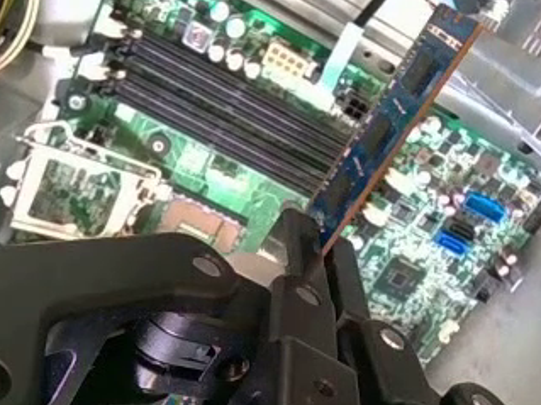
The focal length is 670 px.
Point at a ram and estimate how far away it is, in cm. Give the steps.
Pixel: (394, 127)
Opposite edges: (321, 232), (461, 14)
Size in the image = sqrt((461 - 321)^2 + (232 - 14)^2) = 259 px
Physical size ≈ 5.8 cm
Distance = focal length * physical size / size in the image = 670 * 5.8 / 259 = 15.0 cm
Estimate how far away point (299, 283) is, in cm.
13.3
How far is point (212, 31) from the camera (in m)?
0.31
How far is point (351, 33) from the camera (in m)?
0.29
